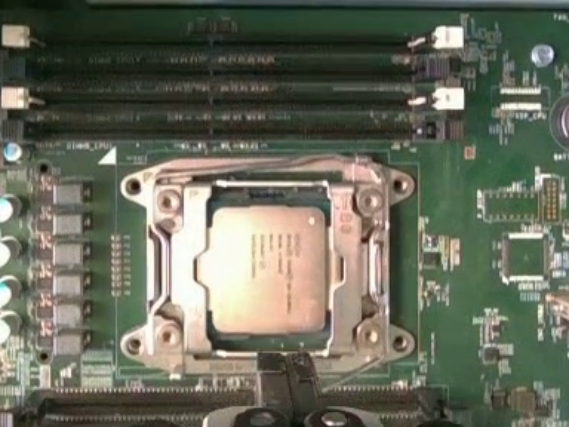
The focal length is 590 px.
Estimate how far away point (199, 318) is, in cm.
19.9
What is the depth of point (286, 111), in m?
0.21
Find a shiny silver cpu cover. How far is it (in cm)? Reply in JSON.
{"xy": [177, 280], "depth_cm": 20.0}
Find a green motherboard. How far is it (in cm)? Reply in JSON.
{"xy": [517, 215], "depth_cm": 20.9}
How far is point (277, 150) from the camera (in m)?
0.21
